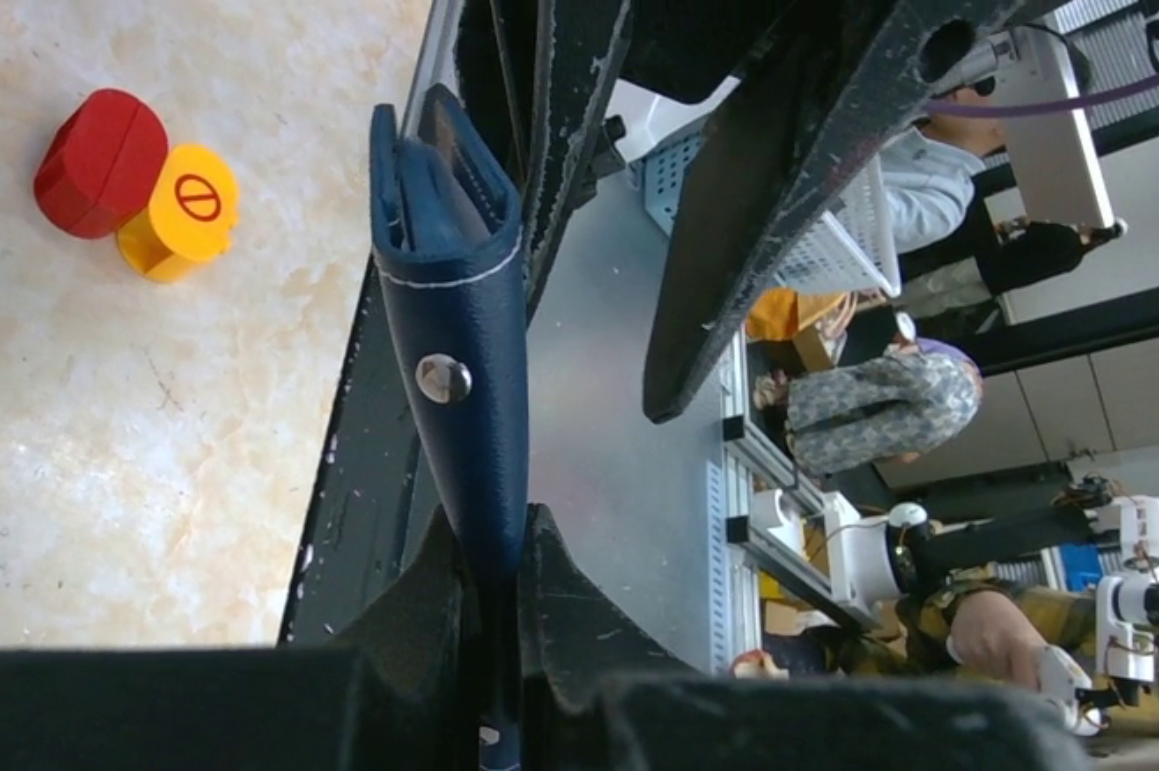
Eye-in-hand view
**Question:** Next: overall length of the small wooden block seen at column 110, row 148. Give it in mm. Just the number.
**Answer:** 69

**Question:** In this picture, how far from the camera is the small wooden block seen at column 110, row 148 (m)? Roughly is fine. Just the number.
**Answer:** 0.33

